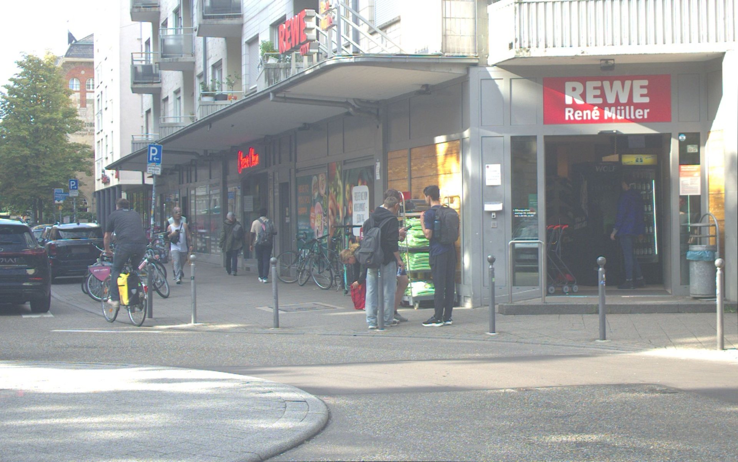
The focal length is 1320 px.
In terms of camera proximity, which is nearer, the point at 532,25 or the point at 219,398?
the point at 219,398

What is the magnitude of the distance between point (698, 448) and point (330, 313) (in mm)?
11796

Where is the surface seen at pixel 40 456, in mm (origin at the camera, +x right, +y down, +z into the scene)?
(-1872, 1306, 7550)

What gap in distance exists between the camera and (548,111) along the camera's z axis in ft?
62.0

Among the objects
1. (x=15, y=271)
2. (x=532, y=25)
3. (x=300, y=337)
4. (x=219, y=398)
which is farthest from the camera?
(x=15, y=271)

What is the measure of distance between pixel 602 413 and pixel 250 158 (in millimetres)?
26403

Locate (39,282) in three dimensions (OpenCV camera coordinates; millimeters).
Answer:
(-5313, 905, 21385)

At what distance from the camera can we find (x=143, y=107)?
6693 centimetres

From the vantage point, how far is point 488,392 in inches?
427

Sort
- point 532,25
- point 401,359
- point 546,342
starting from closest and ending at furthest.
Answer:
point 401,359 < point 546,342 < point 532,25

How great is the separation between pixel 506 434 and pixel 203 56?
35.7 meters

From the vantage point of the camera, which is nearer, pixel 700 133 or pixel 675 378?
pixel 675 378

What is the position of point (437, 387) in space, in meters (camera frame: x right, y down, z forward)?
(0.60, 1.35, 11.14)

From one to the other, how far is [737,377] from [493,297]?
7.55m

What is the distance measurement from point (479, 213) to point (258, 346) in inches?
204

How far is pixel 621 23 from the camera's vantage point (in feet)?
58.7

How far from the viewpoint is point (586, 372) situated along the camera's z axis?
39.5 feet

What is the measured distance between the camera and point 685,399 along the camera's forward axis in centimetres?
1034

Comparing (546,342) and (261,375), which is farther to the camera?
(546,342)

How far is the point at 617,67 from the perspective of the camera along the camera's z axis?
1836cm

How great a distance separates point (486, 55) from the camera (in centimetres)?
1907

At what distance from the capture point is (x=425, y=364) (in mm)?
12731

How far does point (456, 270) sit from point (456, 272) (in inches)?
0.8
